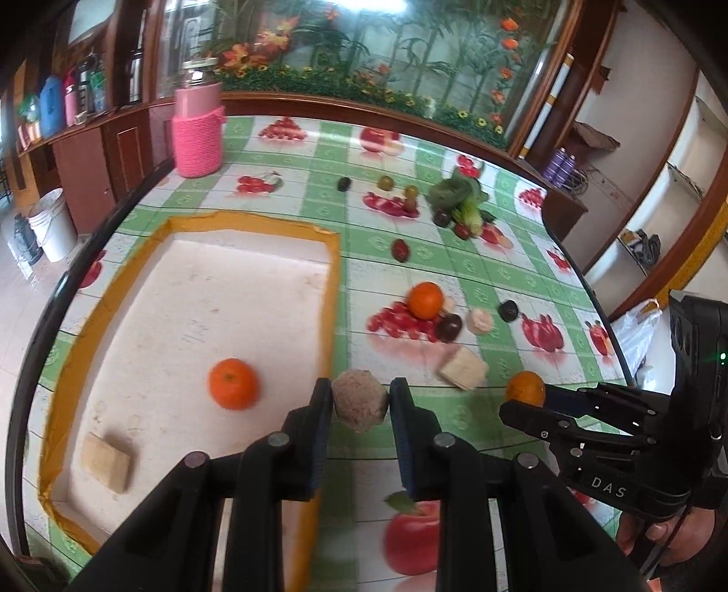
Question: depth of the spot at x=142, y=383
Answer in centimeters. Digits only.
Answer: 15.9

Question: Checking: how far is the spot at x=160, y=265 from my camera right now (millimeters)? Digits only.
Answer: 221

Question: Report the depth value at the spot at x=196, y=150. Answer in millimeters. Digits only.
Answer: 296

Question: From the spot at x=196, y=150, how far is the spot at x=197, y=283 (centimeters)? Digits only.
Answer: 23.0

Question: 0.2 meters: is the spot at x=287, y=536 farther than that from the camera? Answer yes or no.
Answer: No.

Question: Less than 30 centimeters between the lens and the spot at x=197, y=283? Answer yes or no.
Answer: Yes.

